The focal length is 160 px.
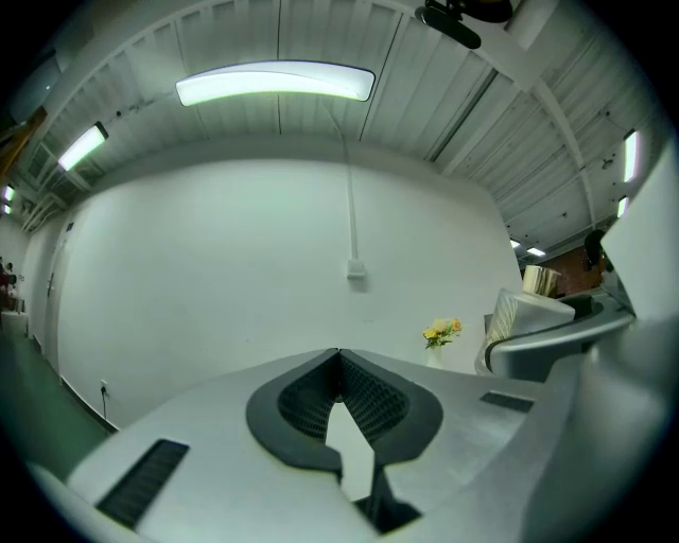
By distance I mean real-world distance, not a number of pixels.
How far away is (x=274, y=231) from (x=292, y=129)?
41.42 inches

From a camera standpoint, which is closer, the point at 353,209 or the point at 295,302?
the point at 295,302

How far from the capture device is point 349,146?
3.861ft

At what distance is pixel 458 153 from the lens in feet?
3.708

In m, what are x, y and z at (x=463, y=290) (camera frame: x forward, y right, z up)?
(0.949, 0.853, -0.132)

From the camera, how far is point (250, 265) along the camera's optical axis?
75.1 centimetres

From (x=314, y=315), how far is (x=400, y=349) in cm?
48.0

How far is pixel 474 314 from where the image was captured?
2.998ft

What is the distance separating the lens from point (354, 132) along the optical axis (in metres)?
1.164

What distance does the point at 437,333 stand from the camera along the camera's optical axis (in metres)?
0.564

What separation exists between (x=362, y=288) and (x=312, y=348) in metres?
0.381

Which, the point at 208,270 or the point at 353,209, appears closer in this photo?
the point at 208,270

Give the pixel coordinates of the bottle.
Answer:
(539, 307)

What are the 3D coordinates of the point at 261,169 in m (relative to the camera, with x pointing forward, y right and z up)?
(0.949, -0.554, 0.720)

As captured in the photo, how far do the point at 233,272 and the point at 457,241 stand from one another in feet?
4.974

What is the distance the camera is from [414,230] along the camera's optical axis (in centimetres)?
100.5

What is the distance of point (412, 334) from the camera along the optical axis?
0.793 metres

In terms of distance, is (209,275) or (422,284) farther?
(422,284)
